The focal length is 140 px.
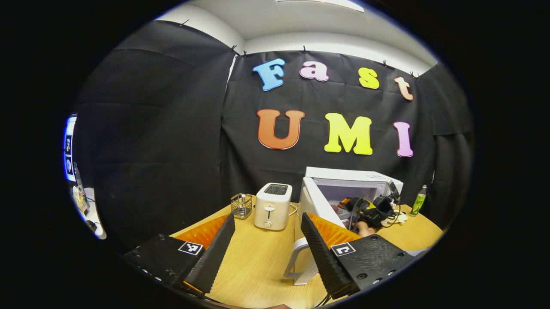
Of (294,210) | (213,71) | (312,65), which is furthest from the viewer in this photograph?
(312,65)

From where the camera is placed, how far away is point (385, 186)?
36.6 cm

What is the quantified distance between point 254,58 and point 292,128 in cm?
80.4

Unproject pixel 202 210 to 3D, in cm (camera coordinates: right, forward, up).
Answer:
(-45.8, 73.2, -38.5)

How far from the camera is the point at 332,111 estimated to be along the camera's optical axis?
2.607ft

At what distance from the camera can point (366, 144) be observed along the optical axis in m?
0.74

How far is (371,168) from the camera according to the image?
72.4 cm

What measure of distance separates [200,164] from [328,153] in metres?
0.78

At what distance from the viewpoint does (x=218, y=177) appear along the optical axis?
83.6cm

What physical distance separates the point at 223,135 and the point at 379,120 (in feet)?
3.52

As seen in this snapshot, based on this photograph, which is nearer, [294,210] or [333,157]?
[294,210]

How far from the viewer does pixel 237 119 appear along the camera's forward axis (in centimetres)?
85.3

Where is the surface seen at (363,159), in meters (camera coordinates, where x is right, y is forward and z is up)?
(0.571, 0.745, -0.017)

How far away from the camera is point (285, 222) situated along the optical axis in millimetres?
436

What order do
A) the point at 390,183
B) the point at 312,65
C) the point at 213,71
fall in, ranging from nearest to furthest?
1. the point at 390,183
2. the point at 213,71
3. the point at 312,65

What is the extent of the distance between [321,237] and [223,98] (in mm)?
979

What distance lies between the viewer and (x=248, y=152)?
0.85 m

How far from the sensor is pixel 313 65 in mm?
789

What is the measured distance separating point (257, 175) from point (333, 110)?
684 millimetres

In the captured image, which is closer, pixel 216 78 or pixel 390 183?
pixel 390 183

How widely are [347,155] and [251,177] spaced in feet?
2.08

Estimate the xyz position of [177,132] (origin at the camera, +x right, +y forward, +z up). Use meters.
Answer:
(-0.522, 0.604, 0.150)
